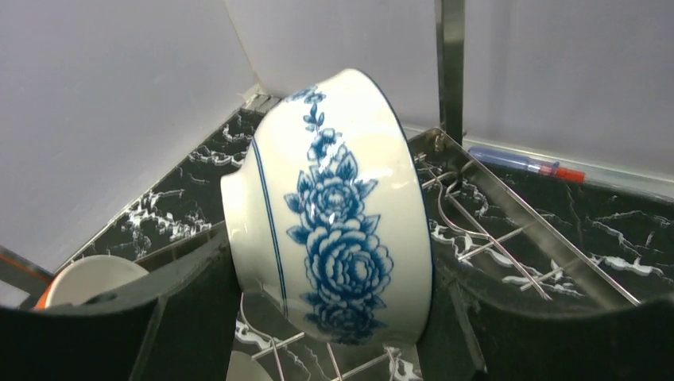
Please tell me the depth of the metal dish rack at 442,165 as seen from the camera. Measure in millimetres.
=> Looks like 381 mm.
